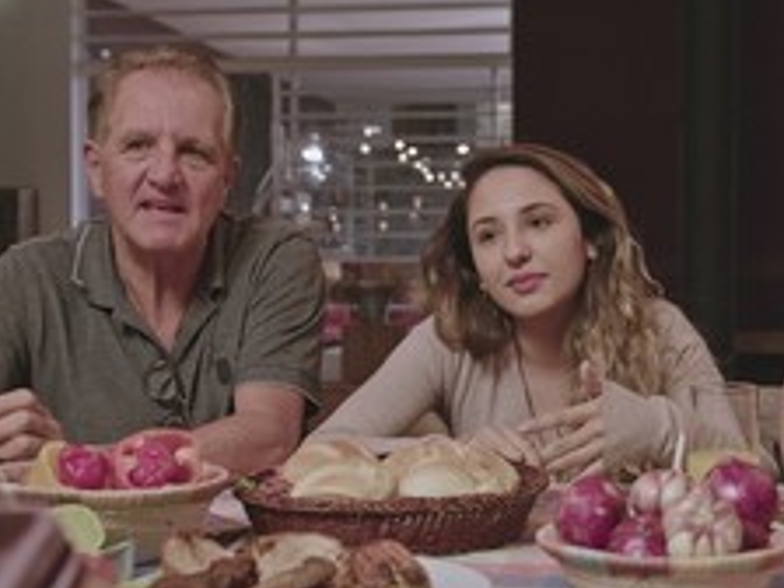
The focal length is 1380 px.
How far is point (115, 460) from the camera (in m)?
0.983
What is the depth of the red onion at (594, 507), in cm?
84.0
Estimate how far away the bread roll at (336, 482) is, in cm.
98.3
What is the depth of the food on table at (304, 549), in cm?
79.5
